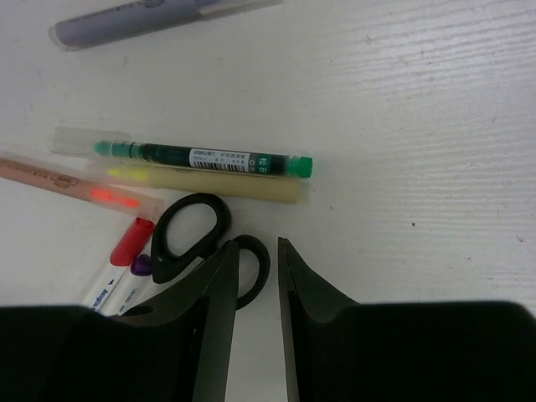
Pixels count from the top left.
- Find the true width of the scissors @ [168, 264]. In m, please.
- Just about 0.030 metres.
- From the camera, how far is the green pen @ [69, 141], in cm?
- Estimated at 17.9 centimetres.
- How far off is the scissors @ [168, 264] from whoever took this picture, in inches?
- The camera is 7.0 inches from the scissors @ [168, 264].
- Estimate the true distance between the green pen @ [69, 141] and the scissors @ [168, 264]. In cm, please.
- Somewhere around 8.6 centimetres.
